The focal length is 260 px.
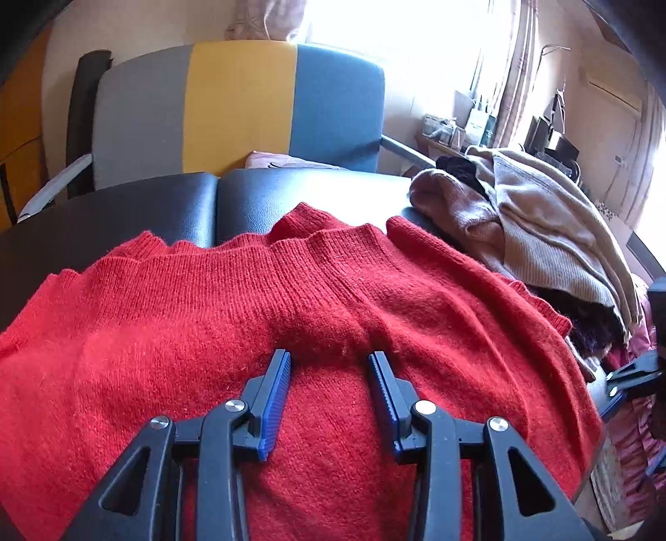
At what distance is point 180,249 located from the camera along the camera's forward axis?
162 millimetres

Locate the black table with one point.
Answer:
(137, 208)

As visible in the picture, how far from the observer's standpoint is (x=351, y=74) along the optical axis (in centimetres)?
71.3

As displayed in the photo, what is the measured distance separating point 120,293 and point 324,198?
229 mm

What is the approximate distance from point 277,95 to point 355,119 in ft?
1.04

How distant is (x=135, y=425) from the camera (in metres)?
0.07

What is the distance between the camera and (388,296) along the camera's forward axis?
133 mm

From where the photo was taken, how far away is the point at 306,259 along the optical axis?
6.01 inches

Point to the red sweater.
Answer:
(208, 325)

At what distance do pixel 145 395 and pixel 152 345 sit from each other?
0.03m

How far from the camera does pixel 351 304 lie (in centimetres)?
12.6

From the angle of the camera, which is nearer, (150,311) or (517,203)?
(150,311)

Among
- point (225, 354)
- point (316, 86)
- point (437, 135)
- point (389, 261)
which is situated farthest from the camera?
point (437, 135)

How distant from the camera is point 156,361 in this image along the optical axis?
0.315ft

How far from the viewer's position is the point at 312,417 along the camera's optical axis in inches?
3.68

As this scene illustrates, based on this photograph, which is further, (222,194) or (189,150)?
(189,150)

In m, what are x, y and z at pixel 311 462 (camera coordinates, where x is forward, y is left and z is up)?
(0.079, 0.007, -0.066)

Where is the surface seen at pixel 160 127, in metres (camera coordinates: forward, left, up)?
(0.621, 0.593, 0.559)
